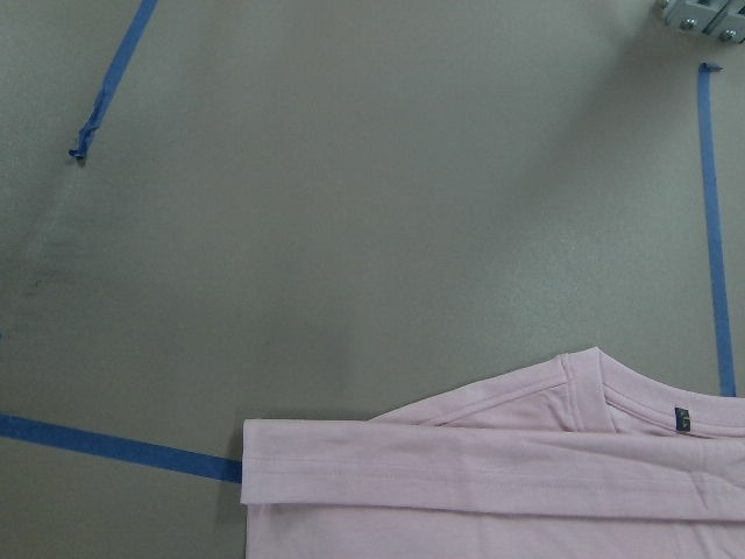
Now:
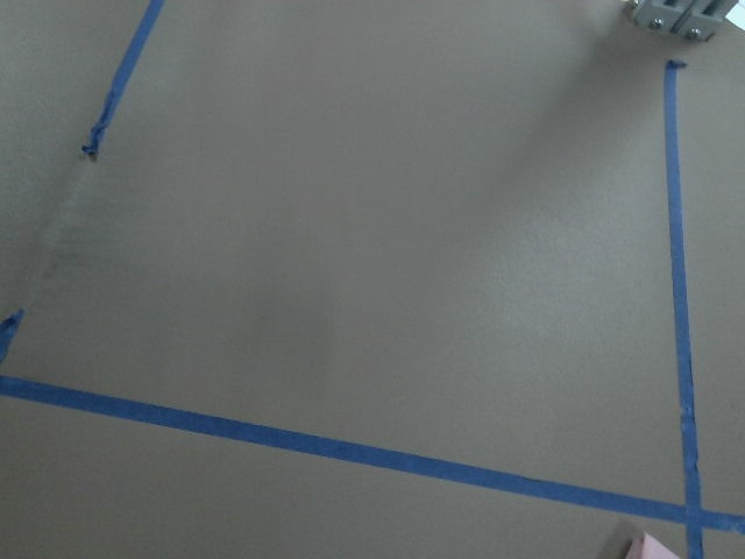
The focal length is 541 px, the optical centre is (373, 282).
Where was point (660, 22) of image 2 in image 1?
[693, 22]
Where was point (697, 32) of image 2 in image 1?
[732, 33]
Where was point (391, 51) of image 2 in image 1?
[407, 50]
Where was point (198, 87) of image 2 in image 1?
[197, 87]
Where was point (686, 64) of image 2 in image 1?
[720, 68]
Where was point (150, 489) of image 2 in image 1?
[141, 539]
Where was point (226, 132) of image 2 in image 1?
[228, 136]
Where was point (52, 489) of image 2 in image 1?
[30, 539]
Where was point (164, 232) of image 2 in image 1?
[159, 246]
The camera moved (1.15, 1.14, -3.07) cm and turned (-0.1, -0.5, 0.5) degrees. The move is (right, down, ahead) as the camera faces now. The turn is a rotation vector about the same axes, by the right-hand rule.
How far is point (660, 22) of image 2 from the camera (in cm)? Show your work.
In image 1: (693, 22)
Lens distortion: small
Corrected for the turn = (693, 22) rotated by (0.1, 0.5, -0.5) degrees = (697, 17)
Disparity in x = 697 - 660 = 37 px
Pixels from centre = 697 - 373 = 324 px
Depth = (focal length * move right - pixels from centre * move ahead) / disparity = (541 * 1.15 - 324 * (-3.07)) / 37 = (622.15 - (-994.68)) / 37 = 1616.83 / 37 = 43.7 cm
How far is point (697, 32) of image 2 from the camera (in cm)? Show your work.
In image 1: (732, 33)
Lens distortion: small
Corrected for the turn = (732, 33) rotated by (0.1, 0.5, -0.5) degrees = (737, 27)
Disparity in x = 737 - 697 = 40 px
Pixels from centre = 737 - 373 = 364 px
Depth = (focal length * move right - pixels from centre * move ahead) / disparity = (541 * 1.15 - 364 * (-3.07)) / 40 = (622.15 - (-1117.48)) / 40 = 1739.63 / 40 = 43.5 cm
